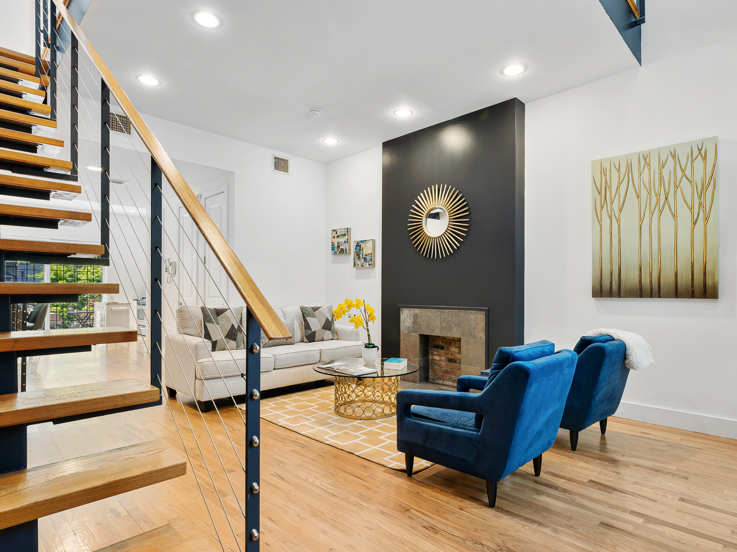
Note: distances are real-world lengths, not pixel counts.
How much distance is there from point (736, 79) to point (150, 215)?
162 inches

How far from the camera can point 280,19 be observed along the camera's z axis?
325cm

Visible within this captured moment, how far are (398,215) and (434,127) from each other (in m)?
1.09

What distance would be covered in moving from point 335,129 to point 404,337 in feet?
8.51

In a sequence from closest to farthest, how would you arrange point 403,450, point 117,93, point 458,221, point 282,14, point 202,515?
point 117,93 → point 202,515 → point 403,450 → point 282,14 → point 458,221

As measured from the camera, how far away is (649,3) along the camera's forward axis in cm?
345

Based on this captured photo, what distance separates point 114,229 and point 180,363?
7.46 meters

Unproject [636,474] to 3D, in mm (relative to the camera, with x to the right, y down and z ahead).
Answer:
(1614, 1201, 2604)

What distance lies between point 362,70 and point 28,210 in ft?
9.32

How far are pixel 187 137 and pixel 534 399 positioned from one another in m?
4.83

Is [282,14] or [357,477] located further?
[282,14]

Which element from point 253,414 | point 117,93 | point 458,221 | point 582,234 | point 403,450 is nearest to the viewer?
point 253,414

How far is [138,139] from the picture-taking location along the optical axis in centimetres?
542

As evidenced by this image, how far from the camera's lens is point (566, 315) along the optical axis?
4102 mm

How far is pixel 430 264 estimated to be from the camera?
5.08 metres

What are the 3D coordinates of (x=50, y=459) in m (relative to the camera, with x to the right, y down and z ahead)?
(-2.01, 1.16, 2.81)

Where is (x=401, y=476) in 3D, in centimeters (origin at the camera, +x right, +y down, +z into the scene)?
(20, 120, 260)

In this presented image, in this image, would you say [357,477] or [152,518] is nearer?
[152,518]

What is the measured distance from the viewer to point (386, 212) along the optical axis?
220 inches

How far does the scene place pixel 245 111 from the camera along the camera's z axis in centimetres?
482

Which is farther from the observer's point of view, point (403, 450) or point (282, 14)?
point (282, 14)

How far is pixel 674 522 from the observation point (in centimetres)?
206

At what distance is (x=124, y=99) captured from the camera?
1.79 meters
